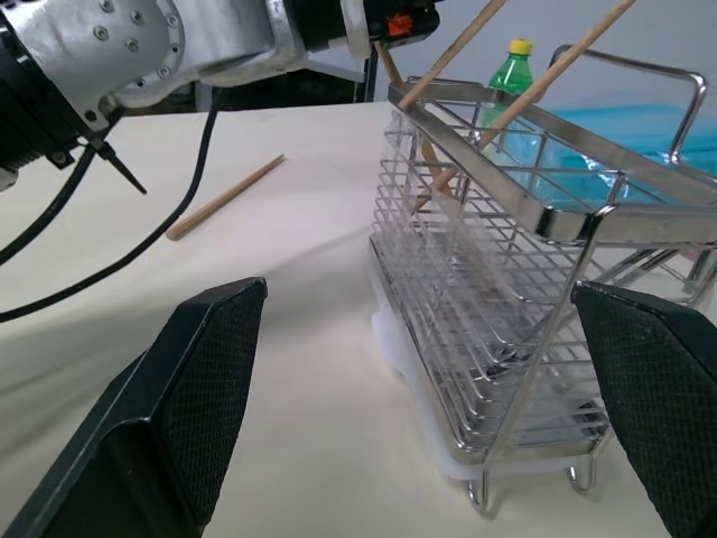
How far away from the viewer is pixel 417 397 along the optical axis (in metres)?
0.251

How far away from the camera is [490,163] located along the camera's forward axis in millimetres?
163

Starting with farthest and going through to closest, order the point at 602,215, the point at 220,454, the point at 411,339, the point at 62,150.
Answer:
the point at 411,339
the point at 62,150
the point at 602,215
the point at 220,454

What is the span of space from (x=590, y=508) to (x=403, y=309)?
14.3cm

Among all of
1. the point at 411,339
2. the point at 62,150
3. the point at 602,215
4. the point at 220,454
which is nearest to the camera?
the point at 220,454

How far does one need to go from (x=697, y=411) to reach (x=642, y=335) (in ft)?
0.050

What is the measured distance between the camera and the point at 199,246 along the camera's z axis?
370 millimetres

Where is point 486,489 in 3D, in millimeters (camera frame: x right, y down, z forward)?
(62, 102, 203)

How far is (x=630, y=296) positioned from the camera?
84 millimetres

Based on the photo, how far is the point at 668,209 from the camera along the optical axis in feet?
0.476

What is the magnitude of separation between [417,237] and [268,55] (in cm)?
12.9

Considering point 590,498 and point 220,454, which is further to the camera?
point 590,498

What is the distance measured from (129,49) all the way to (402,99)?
13.9 cm

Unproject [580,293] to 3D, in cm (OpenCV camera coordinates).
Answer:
(5.2, 0.6, 10.0)

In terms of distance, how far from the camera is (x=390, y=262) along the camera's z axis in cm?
31.9

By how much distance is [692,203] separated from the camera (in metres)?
0.166

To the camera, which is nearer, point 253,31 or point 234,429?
point 234,429

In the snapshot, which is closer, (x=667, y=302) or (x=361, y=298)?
(x=667, y=302)

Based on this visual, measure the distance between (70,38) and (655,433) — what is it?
0.227 meters

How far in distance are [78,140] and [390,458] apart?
0.209m

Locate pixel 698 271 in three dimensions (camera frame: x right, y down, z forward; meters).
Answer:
(0.138, 0.001, 0.175)

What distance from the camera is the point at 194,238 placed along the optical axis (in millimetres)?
380

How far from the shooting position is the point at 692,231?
15.2 cm
